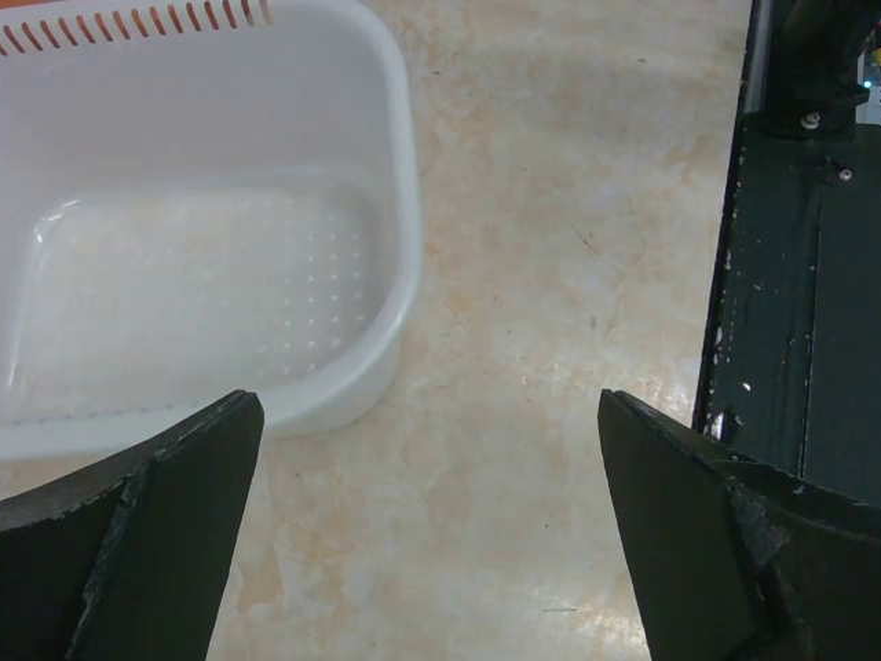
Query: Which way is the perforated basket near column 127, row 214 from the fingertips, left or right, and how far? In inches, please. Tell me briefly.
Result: Looks like 9.8 in to the left.
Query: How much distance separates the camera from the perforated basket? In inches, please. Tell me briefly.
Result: About 19.3 in from the camera.
